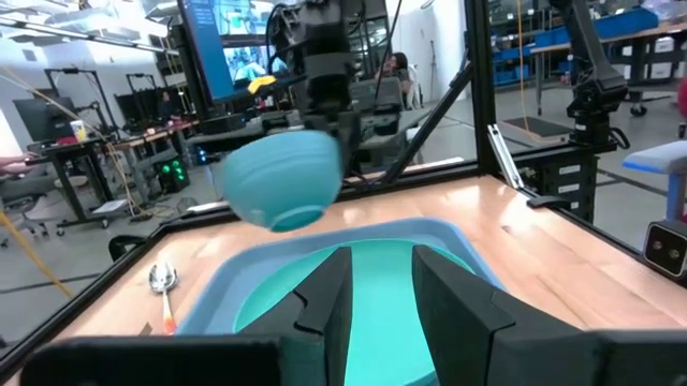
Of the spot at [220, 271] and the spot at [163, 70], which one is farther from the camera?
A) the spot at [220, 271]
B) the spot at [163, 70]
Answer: B
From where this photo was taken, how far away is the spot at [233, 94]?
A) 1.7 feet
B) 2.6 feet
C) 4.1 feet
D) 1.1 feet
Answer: C
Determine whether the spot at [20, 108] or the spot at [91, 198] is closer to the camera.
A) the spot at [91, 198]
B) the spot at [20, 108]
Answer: B
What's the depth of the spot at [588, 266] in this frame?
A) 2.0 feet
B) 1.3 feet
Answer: B
